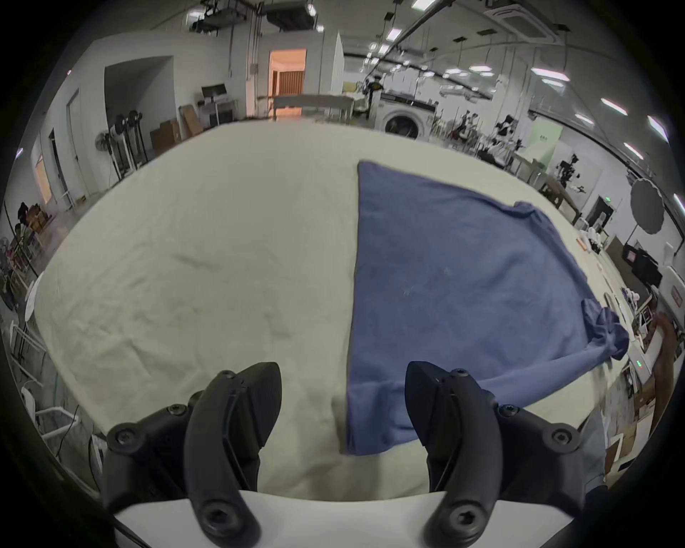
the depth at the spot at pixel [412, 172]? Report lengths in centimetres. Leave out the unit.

41.5

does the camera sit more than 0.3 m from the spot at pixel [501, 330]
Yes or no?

No

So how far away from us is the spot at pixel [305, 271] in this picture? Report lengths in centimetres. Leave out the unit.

18.7

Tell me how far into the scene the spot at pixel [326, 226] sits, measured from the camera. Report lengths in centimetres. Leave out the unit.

23.5

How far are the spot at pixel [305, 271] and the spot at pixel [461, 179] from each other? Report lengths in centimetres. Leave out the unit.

53.4

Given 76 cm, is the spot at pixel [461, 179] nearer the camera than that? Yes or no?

Yes

